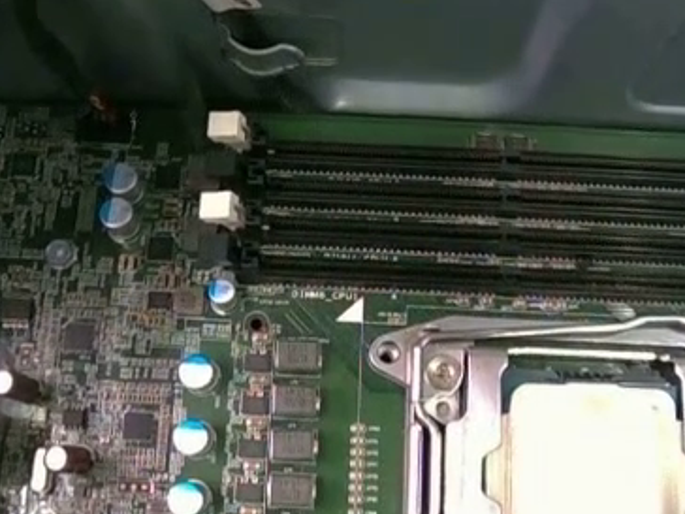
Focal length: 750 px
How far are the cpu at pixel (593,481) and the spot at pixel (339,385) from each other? Roughly 6.2 cm.
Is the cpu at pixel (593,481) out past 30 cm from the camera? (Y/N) N.
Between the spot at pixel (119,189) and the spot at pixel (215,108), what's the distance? Roughly 3.4 cm.
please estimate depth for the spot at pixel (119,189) Roughly 18.3 cm.
